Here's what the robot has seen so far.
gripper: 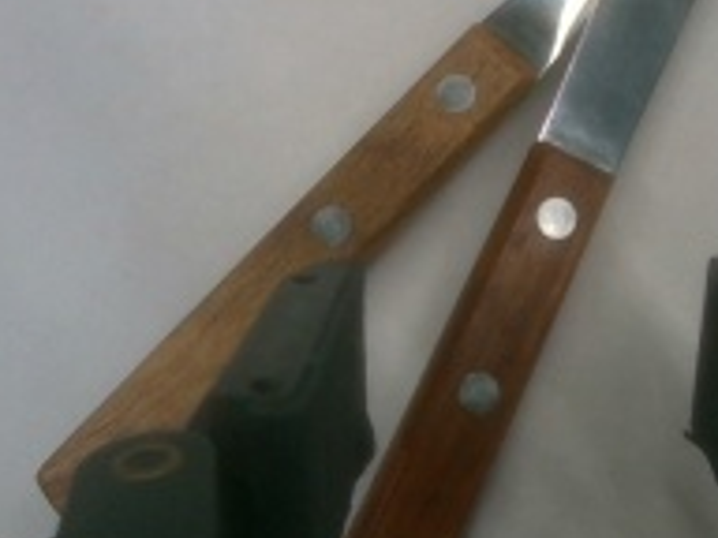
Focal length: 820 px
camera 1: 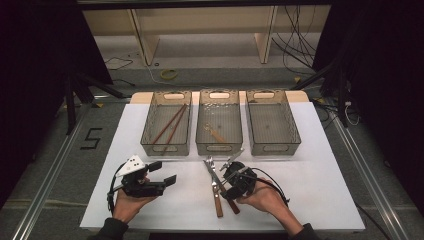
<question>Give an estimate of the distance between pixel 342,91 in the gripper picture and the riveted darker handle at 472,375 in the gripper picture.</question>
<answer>2.1 in.</answer>
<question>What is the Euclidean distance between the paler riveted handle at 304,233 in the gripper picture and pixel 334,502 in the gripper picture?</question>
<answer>2.0 in.</answer>
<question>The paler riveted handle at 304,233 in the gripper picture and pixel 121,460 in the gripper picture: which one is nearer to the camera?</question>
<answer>Pixel 121,460 in the gripper picture.</answer>
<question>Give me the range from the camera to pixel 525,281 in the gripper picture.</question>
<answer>4.5 in.</answer>
